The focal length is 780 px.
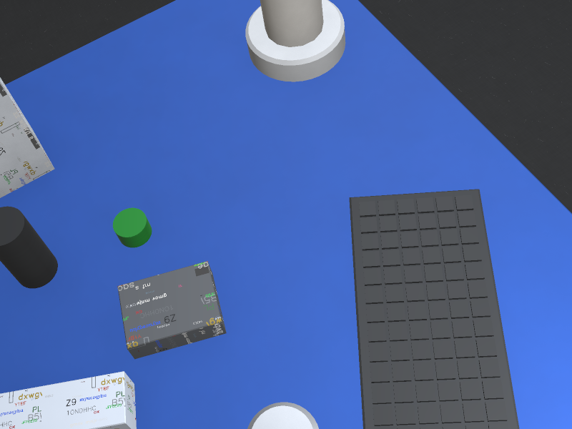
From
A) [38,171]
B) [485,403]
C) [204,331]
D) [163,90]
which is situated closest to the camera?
[485,403]

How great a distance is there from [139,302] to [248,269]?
11.2cm

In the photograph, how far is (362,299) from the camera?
72.5 cm

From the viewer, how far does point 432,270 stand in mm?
729

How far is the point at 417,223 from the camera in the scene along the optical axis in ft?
2.498

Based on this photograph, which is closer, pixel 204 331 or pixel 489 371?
pixel 489 371

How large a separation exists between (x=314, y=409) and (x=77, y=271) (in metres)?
0.283

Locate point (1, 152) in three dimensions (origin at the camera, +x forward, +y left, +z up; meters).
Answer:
(0.804, 0.294, 0.064)

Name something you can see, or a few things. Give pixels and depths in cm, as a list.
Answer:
- box (170,310): 72.5 cm
- cylinder (24,250): 73.3 cm

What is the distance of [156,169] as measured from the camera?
2.783 ft

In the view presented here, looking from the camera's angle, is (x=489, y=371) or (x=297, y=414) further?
(x=489, y=371)

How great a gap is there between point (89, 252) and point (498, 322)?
41.1 centimetres

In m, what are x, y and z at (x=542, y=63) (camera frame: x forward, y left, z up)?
(1.903, -0.628, 0.370)

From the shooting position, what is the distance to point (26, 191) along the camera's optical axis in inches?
33.53

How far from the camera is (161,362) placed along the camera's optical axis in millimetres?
728

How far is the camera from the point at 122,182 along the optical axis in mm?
844

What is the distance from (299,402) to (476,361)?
16.1cm

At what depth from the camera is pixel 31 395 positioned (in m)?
0.687
